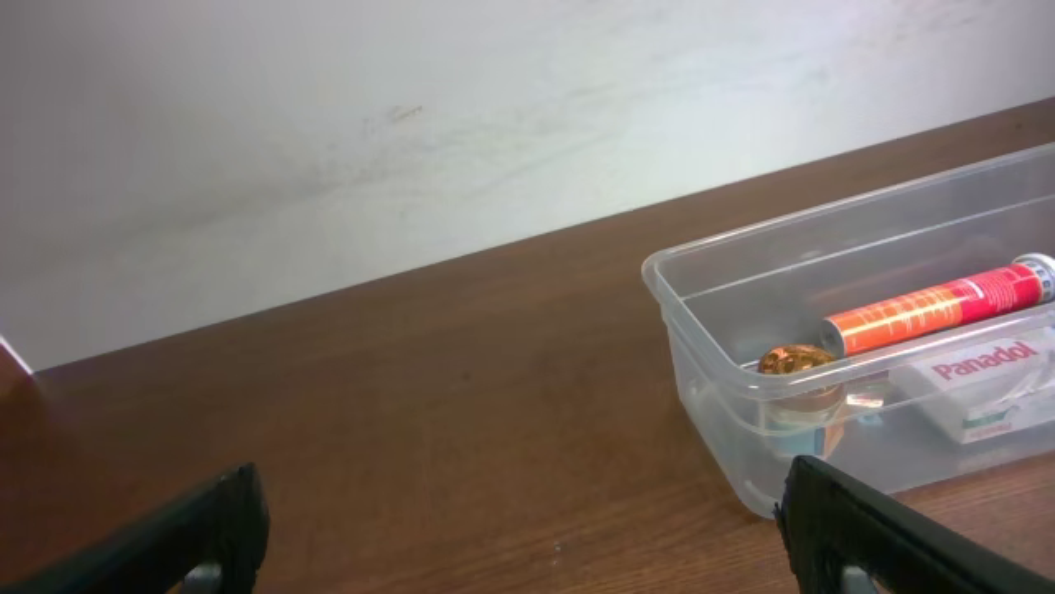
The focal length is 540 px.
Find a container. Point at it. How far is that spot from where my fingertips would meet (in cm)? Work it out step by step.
Where the fingertips would meet: pixel (523, 488), depth ≈ 9.5 cm
Container: pixel (749, 286), depth ≈ 33.0 cm
Ahead = object depth - fingertip depth = 33.0 - 9.5 = 23.5 cm
Right of the fingertips ≈ 13.7 cm
Down from the fingertips ≈ -4.2 cm
Total distance = √(ahead² + right² + down²) = √(23.5² + 13.7² + (-4.2)²) = 27.5 cm
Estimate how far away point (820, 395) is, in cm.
21.7
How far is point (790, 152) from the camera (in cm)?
62.1
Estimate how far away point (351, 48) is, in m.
0.52
